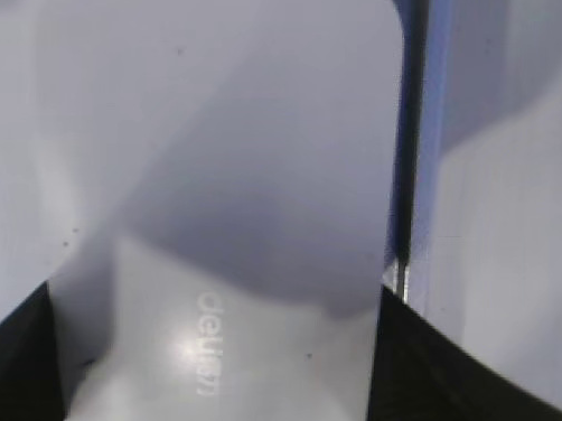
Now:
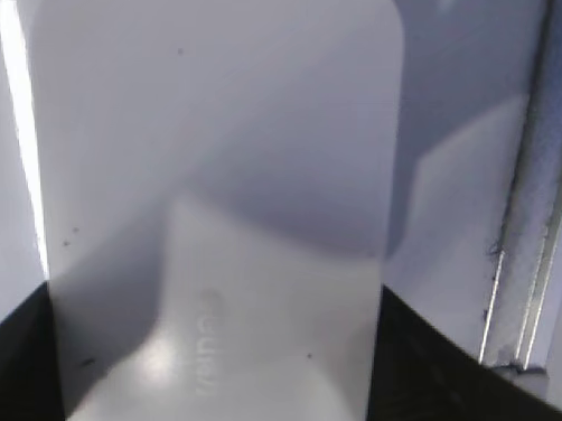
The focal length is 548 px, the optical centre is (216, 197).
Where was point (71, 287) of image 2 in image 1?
moved
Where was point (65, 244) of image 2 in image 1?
moved
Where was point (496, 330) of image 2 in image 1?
hidden
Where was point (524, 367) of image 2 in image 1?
hidden
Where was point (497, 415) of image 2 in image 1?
on the gripper
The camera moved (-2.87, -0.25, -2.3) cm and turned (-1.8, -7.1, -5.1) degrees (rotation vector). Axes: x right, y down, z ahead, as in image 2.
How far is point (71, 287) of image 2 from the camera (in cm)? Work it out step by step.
Match in image 1: it moved, so can't triangulate
Depth ≈ 9.9 cm
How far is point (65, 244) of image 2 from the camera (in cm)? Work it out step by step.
Match in image 1: it moved, so can't triangulate
Depth ≈ 9.7 cm
